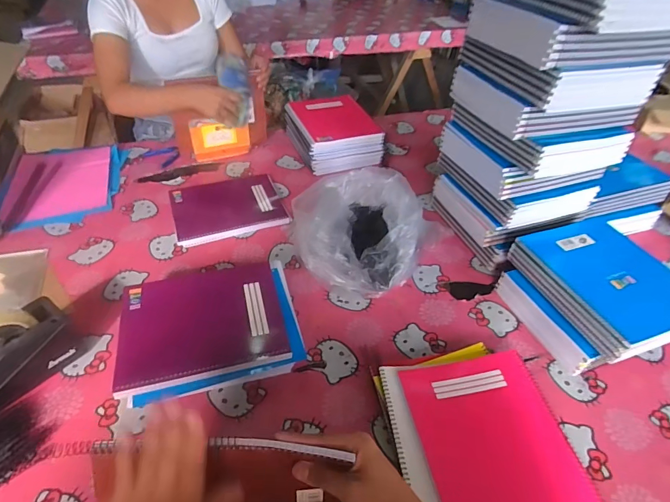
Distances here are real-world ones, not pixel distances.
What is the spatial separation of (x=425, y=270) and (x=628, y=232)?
52.4cm

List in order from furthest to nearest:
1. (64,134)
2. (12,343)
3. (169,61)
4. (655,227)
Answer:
(64,134) → (169,61) → (655,227) → (12,343)

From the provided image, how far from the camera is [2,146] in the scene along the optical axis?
41.29 inches

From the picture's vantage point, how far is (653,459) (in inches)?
23.35

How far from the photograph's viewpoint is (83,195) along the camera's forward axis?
100.3 centimetres

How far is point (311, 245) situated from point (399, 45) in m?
2.028

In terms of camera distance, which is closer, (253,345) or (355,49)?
(253,345)

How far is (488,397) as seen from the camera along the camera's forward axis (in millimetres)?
588

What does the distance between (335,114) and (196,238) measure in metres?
0.565

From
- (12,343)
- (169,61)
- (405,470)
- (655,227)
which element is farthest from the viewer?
(169,61)

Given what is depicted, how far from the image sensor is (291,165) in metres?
1.146

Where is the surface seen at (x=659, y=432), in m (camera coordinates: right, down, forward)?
(0.499, 0.279, 0.620)

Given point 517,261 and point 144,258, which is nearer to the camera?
point 517,261

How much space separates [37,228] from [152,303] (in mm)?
449

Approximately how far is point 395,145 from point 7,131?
1073 mm

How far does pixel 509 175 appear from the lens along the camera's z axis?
0.718 meters

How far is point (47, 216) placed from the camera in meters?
0.940

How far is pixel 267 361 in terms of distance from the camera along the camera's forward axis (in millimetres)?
616

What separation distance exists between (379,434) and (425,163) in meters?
0.816

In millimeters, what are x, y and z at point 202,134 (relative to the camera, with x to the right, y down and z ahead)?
(-370, -324, 1121)

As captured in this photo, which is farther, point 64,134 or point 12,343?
point 64,134

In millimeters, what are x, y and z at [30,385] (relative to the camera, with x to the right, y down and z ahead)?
(-475, 210, 630)

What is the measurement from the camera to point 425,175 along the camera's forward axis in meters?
1.133
